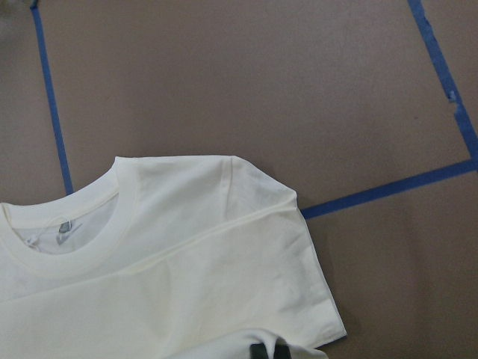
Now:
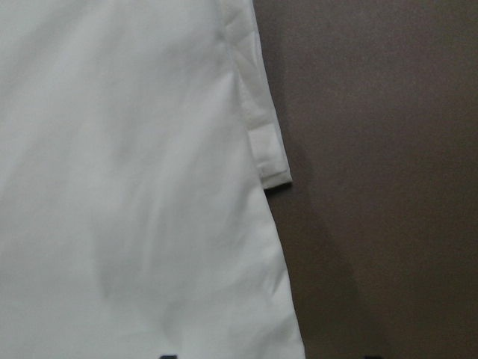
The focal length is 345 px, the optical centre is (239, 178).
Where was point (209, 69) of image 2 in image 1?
[286, 266]
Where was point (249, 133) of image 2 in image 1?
[316, 307]
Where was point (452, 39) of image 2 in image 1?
[428, 248]
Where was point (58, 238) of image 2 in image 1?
out of view
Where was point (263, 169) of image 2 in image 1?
[329, 331]
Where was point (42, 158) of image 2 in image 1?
[184, 322]
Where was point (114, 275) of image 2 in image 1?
out of view
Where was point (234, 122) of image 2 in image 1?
[306, 299]
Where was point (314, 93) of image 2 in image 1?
[352, 280]
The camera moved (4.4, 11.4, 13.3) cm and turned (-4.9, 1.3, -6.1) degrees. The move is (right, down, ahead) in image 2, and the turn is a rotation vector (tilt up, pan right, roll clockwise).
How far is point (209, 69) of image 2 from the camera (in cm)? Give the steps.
Match in image 1: (286, 266)
Lens distortion: small
Corrected for the turn = (286, 266) rotated by (4.9, -1.3, 6.1) degrees = (269, 239)
Shift in y = 239 - 69 = 170 px
Pixels from centre = 239 - 178 = 61 px
Depth = (focal length * move down - pixels from centre * move ahead) / shift = (345 * 11.4 - 61 * 13.3) / 170 = (3933 - 811.3) / 170 = 3121.7 / 170 = 18.4 cm
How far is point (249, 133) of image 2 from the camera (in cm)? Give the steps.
Match in image 1: (316, 307)
Lens distortion: small
Corrected for the turn = (316, 307) rotated by (4.9, -1.3, 6.1) degrees = (294, 281)
Shift in y = 281 - 133 = 148 px
Pixels from centre = 281 - 178 = 103 px
Depth = (focal length * move down - pixels from centre * move ahead) / shift = (345 * 11.4 - 103 * 13.3) / 148 = (3933 - 1369.9) / 148 = 2563.1 / 148 = 17.3 cm
